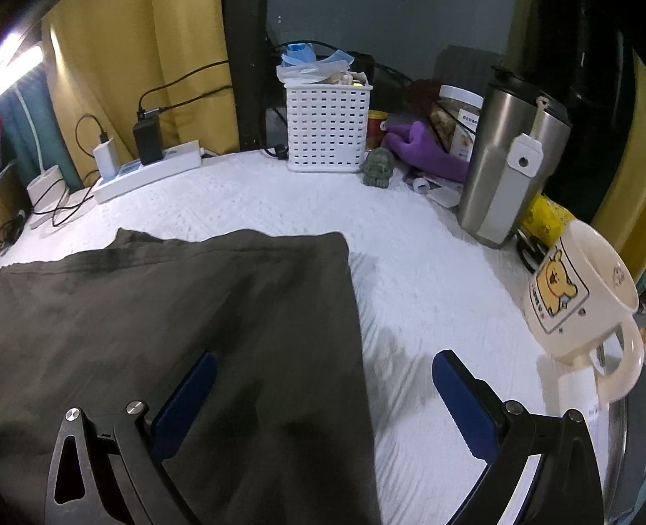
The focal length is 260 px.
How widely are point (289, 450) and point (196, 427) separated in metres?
0.050

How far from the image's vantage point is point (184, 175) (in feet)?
1.045

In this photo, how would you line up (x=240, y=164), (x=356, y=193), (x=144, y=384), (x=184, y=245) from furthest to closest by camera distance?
1. (x=240, y=164)
2. (x=356, y=193)
3. (x=184, y=245)
4. (x=144, y=384)

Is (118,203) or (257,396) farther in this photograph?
(118,203)

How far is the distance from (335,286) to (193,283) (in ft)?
0.332

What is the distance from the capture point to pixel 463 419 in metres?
0.072

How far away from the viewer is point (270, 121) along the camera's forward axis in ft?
1.128

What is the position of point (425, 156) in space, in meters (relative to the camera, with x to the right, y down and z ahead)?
(0.121, -0.128, 0.271)

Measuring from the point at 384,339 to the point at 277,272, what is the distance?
0.276 ft

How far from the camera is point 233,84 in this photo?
0.278 m

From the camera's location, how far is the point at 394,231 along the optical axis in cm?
23.0

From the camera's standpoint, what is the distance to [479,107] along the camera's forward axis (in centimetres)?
25.0

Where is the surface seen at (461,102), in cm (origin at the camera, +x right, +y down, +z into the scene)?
(18.0, -21.6, 25.5)

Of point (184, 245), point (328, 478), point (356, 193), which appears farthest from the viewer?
point (356, 193)

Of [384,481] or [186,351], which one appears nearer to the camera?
[384,481]

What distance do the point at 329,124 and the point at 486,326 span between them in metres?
0.259

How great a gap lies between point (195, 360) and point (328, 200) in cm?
21.0

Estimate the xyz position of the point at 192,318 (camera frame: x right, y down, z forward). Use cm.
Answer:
(-8.4, 3.5, 14.7)

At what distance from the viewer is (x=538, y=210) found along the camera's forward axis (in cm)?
22.1

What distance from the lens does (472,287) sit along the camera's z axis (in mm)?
184

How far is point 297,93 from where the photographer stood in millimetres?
239

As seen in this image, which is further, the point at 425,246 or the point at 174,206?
the point at 174,206

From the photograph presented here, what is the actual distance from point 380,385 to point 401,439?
3.5 cm
